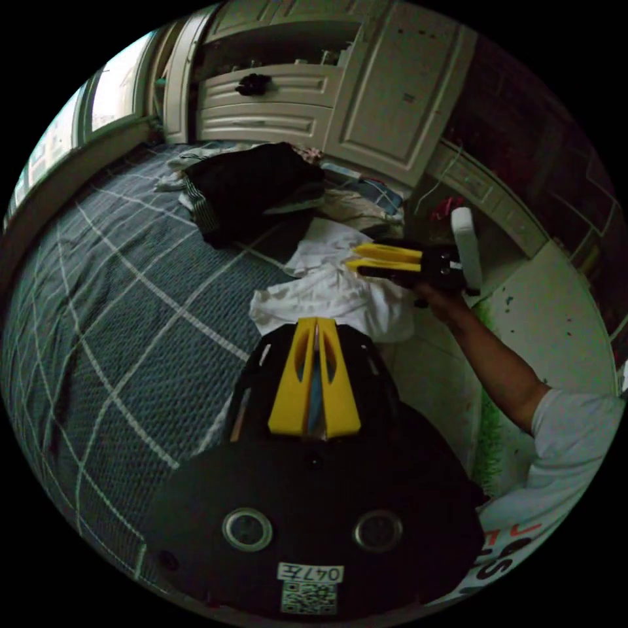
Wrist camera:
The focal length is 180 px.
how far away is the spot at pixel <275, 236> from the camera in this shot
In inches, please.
15.6 in from the camera.
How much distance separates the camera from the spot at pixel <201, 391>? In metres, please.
Close to 0.225 m.
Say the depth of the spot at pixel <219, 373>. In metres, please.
Somewhere near 0.243 m.
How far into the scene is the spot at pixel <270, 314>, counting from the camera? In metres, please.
Around 0.272 m.
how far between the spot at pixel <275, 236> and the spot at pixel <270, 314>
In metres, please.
Somewhere around 0.225 m.
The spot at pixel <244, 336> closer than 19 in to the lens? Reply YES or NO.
YES
